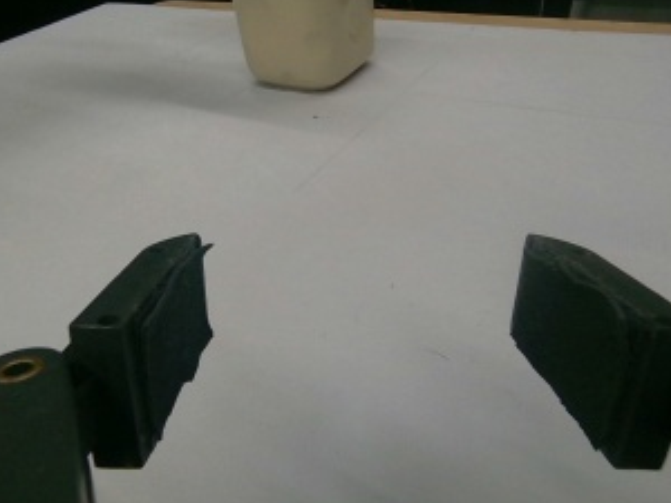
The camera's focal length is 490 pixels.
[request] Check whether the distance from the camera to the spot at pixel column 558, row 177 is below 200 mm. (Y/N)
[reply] N
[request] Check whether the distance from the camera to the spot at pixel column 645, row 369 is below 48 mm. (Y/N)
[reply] N
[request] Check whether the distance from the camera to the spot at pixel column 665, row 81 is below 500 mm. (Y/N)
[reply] Y
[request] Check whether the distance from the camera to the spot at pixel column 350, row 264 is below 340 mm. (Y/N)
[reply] Y
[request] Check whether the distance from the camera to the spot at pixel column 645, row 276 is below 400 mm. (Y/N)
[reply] Y
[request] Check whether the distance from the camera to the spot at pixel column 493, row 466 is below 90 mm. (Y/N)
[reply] N
